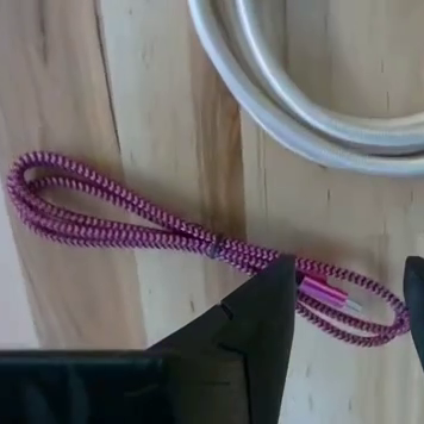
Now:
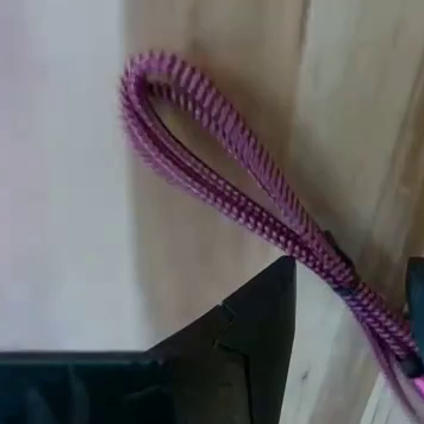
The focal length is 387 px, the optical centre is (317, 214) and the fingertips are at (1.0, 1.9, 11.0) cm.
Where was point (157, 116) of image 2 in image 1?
[43, 199]
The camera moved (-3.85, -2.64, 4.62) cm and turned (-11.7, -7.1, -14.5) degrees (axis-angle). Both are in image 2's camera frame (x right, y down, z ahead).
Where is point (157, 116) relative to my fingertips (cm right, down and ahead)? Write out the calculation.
Match in image 1: (43, 199)
Lens distortion: too large to triangulate
Depth by eye ≈ 9.9 cm
Right of the camera = (x - centre x) * depth / focal length = (157 - 317) * 9.9 / 387 = -4.1 cm
Down from the camera = (y - centre y) * depth / focal length = (116 - 214) * 9.9 / 387 = -2.5 cm
Offset = (right, down, depth) - fingertips = (-4.1, -2.5, 9.9) - (1.0, 1.9, 11.0) = (-5.1, -4.4, -1.1) cm
If I closed now, would that point be between the fingertips? no
